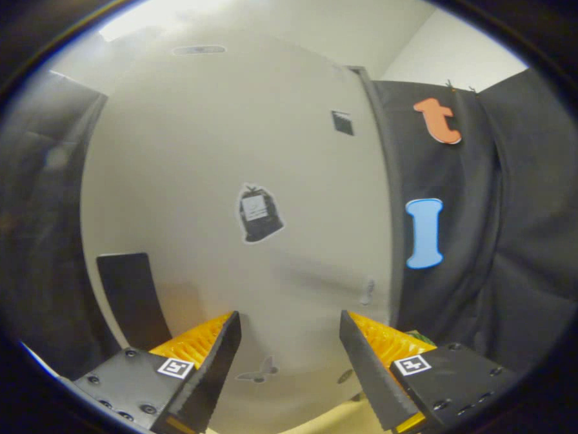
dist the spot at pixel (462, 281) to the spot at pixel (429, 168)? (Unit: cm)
58.7 cm or so.
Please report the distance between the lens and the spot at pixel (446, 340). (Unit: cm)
The spot at pixel (446, 340) sits about 68.1 cm away.
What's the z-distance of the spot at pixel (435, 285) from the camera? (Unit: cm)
The spot at pixel (435, 285) sits about 71.5 cm away.
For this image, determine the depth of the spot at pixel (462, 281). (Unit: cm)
The depth is 66.5 cm.
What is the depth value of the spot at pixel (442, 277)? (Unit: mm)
701 mm from the camera.
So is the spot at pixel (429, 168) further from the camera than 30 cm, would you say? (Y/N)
Y
